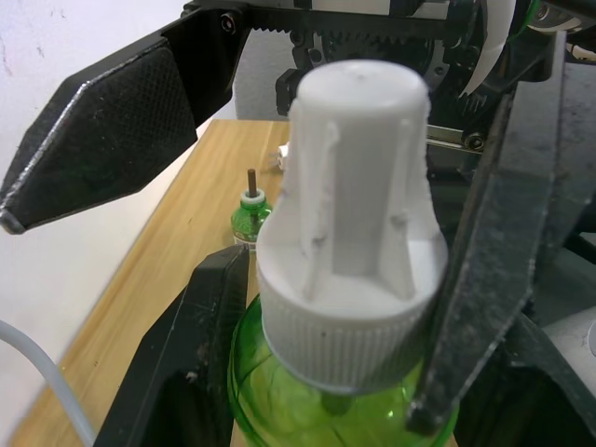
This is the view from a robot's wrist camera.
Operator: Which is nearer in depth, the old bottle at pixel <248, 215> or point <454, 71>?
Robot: Point <454, 71> is in front.
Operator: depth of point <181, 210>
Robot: I'd estimate 16.2 inches.
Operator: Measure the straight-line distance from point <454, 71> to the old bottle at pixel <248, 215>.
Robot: Around 10.3 inches.
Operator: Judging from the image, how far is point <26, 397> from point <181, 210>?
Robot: Roughly 8.7 inches.
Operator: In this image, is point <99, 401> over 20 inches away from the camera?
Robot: No.
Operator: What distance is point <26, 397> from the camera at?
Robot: Roughly 9.4 inches.
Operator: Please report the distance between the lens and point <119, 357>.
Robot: That's 10.4 inches.
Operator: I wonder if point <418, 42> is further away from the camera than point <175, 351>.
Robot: Yes.
